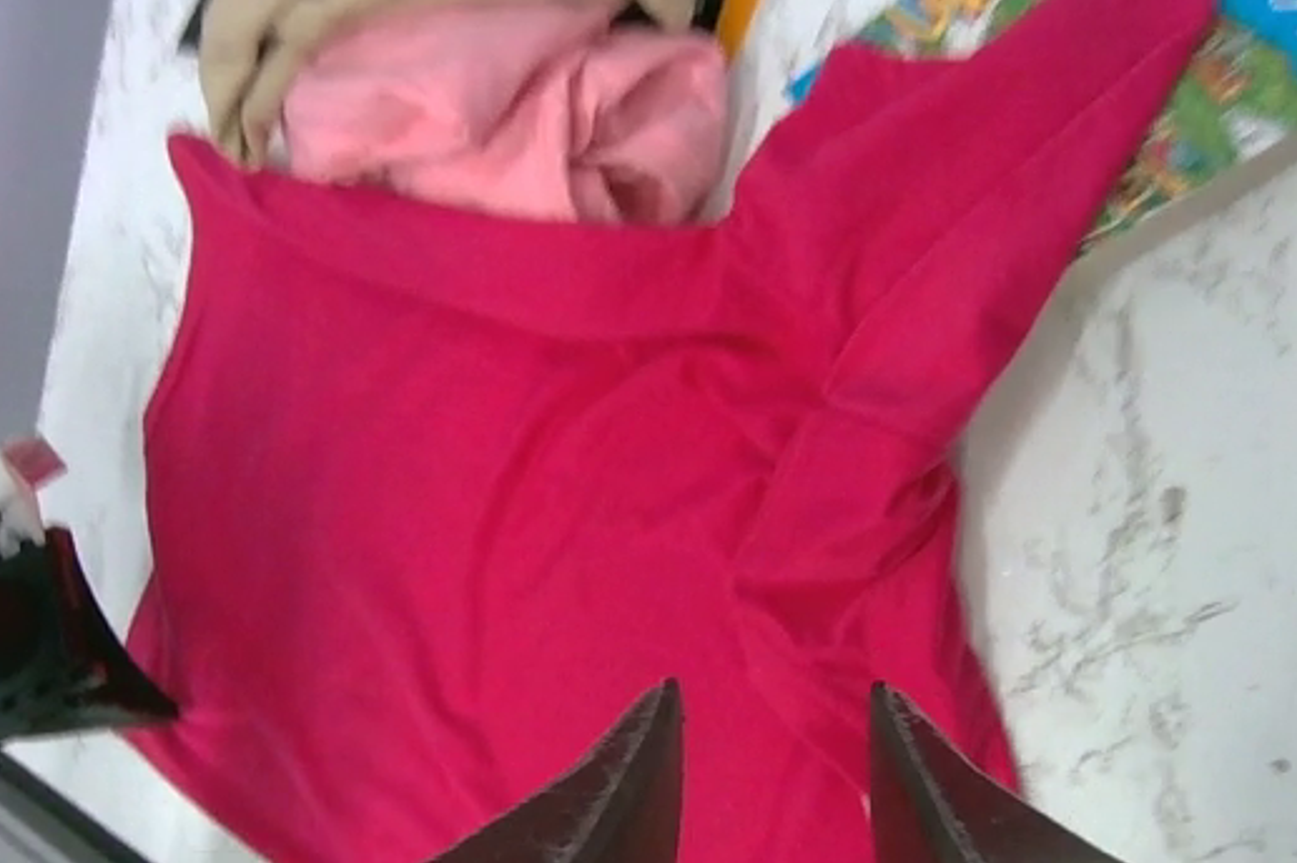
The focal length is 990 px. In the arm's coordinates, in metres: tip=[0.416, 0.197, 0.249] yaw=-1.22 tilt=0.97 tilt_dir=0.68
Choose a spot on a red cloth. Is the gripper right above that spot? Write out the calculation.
Red cloth: pixel (492, 472)
Going straight down, the gripper lands at: (1054, 643)
Offset right in the image ≈ -0.264 m
Offset up in the image ≈ 0.079 m
Image right, in the arm's axes = (cos(yaw), sin(yaw)) = (cos(-1.22), sin(-1.22)) = (0.344, -0.939)
Image up, in the arm's axes = (-sin(yaw), cos(yaw)) = (0.939, 0.344)
Move = offset right * image right + offset up * image up = -0.264 * (0.344, -0.939) + 0.079 * (0.939, 0.344) = (-0.017, 0.275) m
Goal = tip + move = (0.416, 0.197) + (-0.017, 0.275) = (0.399, 0.472) m
Length of the move = sqrt((-0.017)^2 + 0.275^2) = 0.276 m
Lined up (within 0.02 m)? 0.276 >= 0.02, so no
